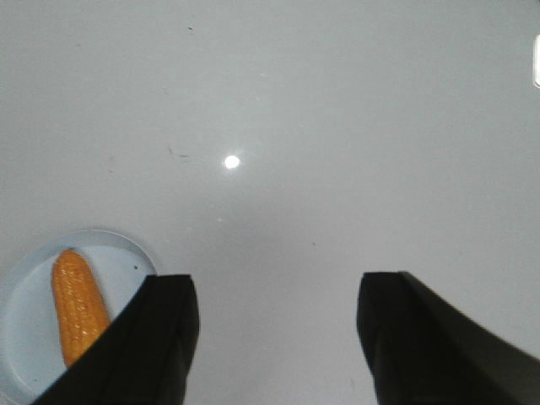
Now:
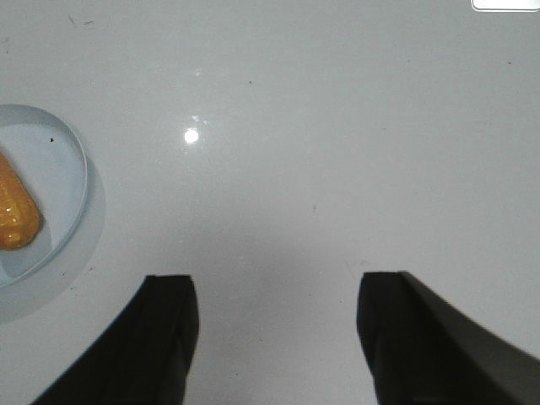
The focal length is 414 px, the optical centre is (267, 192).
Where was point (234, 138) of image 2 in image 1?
[293, 301]
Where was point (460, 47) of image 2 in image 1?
[511, 251]
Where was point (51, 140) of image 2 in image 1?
[135, 269]
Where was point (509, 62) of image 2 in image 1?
out of view
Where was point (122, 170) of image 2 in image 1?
hidden
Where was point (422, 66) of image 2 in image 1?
[473, 263]
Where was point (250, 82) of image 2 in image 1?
[314, 245]
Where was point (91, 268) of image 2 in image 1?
hidden
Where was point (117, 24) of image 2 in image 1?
[207, 163]
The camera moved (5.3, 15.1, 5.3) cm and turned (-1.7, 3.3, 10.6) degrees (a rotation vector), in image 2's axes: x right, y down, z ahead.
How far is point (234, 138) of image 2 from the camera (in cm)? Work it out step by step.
Same point in image 1: (293, 301)
Lens distortion: small
Corrected for the turn = (293, 301) rotated by (1.7, -3.3, -10.6) degrees = (287, 283)
Shift in y = 283 − 138 = 145 px
Pixels from centre = 283 − 192 = 91 px
Depth = (focal length × move down − pixels from centre × move ahead) / shift = (414 × 15.1 − 91 × 5.3) / 145 = (6251.4 − 482.3) / 145 = 5769.1 / 145 = 39.8 cm
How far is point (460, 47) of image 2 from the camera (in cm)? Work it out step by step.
Same point in image 1: (511, 251)
Lens distortion: small
Corrected for the turn = (511, 251) rotated by (1.7, -3.3, -10.6) degrees = (485, 195)
Shift in y = 195 − 47 = 148 px
Pixels from centre = 195 − 192 = 3 px
Depth = (focal length × move down − pixels from centre × move ahead) / shift = (414 × 15.1 − 3 × 5.3) / 148 = (6251.4 − 15.9) / 148 = 6235.5 / 148 = 42.1 cm
